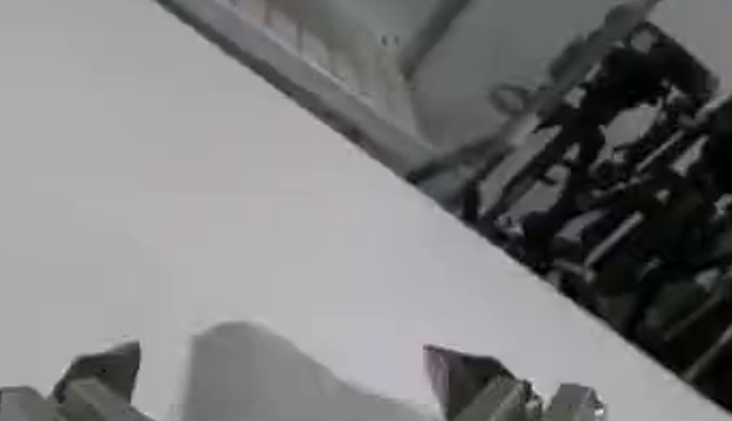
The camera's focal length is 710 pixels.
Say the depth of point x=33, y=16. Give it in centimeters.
I'd say 43.6 centimeters.

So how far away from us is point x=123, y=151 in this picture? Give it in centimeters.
Estimated at 39.7 centimeters.

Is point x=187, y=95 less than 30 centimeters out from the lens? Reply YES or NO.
NO

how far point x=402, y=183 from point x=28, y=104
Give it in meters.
Somewhere around 0.391 meters.

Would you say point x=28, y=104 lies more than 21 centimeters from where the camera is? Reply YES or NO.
YES

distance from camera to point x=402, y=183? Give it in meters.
I'd estimate 0.688 meters.

